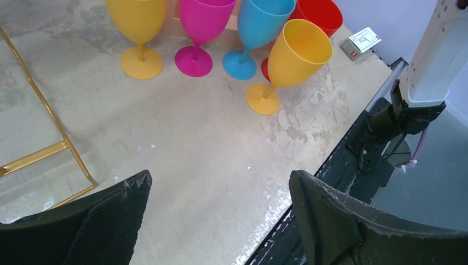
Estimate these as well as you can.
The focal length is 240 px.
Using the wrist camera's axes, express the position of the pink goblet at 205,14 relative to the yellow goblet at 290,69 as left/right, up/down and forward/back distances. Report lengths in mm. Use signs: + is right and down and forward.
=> [-121, -70, -24]
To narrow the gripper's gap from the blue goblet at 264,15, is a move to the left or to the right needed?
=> right
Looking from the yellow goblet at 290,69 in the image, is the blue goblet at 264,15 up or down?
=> up
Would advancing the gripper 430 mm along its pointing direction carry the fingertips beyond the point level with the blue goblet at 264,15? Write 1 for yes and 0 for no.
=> 1
